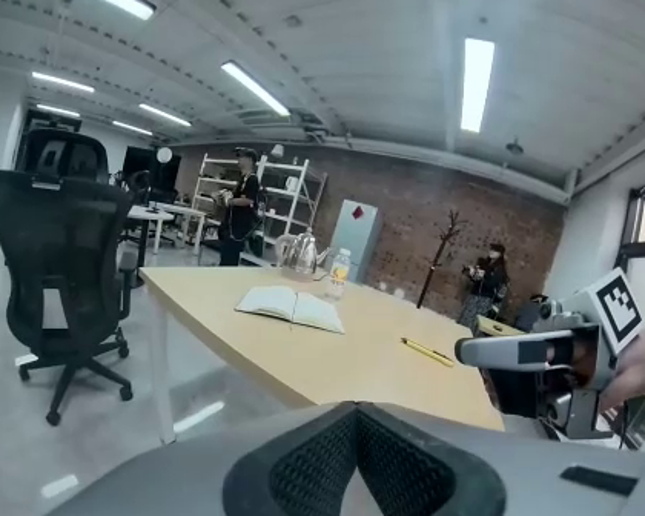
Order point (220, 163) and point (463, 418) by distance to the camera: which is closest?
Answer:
Point (463, 418).
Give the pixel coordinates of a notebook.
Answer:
(292, 306)
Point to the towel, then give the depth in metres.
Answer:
Not in the image.
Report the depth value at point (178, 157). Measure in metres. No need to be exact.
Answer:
3.9 m.
